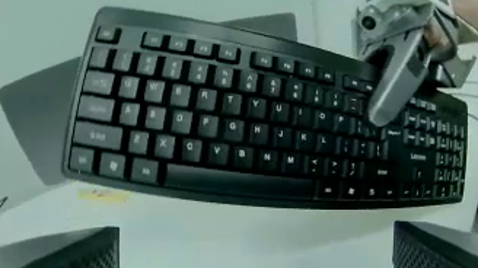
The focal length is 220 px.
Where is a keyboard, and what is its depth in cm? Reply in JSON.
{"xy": [184, 108], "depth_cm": 14.8}
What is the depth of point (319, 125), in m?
0.171
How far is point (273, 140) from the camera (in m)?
0.161
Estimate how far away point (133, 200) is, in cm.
34.3
